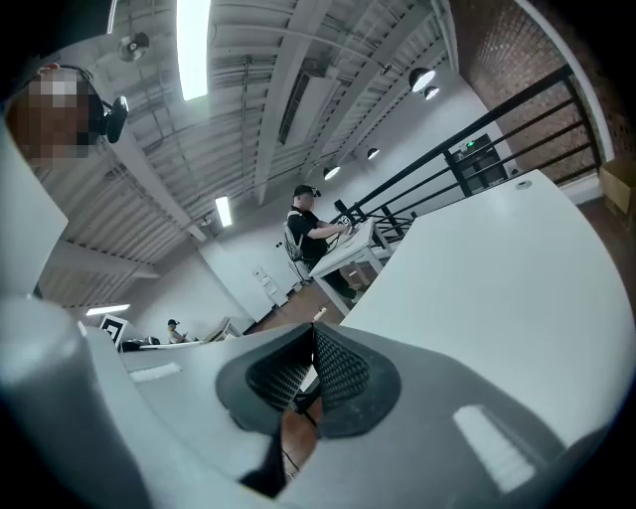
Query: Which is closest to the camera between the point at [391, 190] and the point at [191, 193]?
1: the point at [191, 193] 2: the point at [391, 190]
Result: 1
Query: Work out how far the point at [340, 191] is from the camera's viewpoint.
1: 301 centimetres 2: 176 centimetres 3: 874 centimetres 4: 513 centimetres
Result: 4
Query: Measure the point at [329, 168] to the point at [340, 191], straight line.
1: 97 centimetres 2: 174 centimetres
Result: 2
